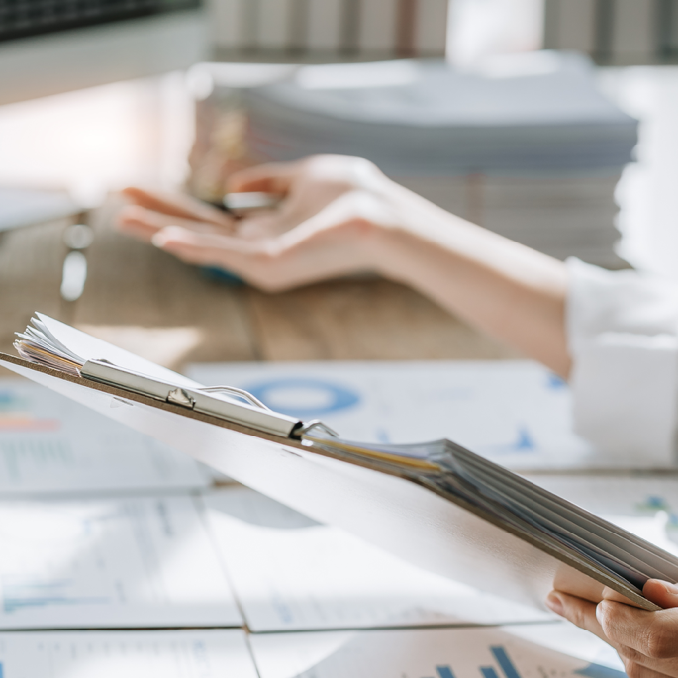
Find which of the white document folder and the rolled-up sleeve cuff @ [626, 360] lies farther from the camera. rolled-up sleeve cuff
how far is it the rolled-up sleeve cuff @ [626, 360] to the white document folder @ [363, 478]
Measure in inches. 14.2
